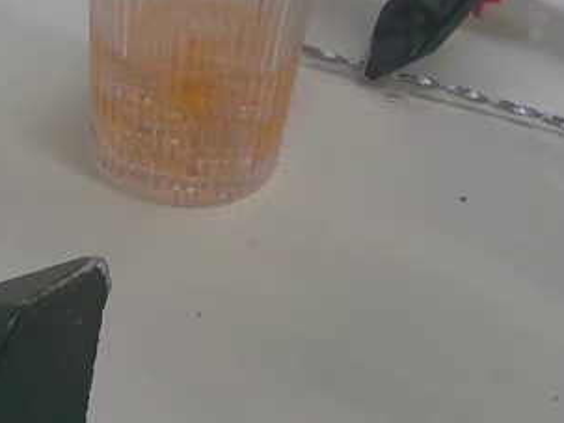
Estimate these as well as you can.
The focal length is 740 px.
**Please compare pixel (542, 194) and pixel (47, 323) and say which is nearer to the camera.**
pixel (47, 323)

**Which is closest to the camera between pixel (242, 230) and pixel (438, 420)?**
pixel (438, 420)

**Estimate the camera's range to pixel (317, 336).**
21.5 centimeters

